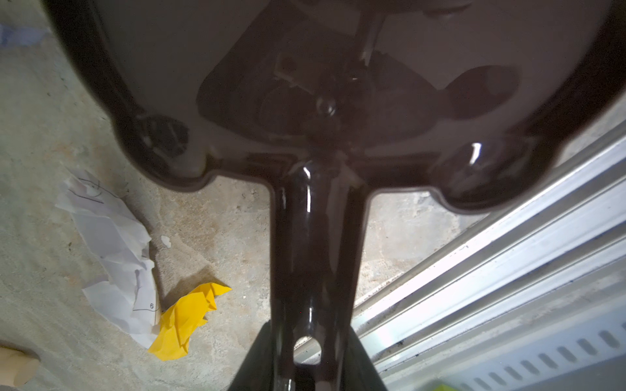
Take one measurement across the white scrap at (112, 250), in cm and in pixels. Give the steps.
Physical size ≈ 13.0 cm
Edges: (87, 171), (143, 346)
Apparent size = √((143 - 87)² + (346 - 171)²) = 184 px
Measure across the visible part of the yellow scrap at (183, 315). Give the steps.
Physical size ≈ 2.3 cm
Edges: (170, 307), (199, 326)
Apparent size = √((199 - 170)² + (326 - 307)²) = 35 px
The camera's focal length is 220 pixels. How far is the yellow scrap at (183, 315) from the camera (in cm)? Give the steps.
Distance from the camera = focal length · physical size / apparent size = 220 · 2.3 / 35 = 14.5 cm
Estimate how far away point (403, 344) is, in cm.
16.3
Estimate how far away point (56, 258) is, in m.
0.175
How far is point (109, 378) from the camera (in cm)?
25.9
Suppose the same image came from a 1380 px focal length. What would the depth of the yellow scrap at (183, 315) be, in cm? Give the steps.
Distance from the camera = focal length · physical size / apparent size = 1380 · 2.3 / 35 = 90.7 cm
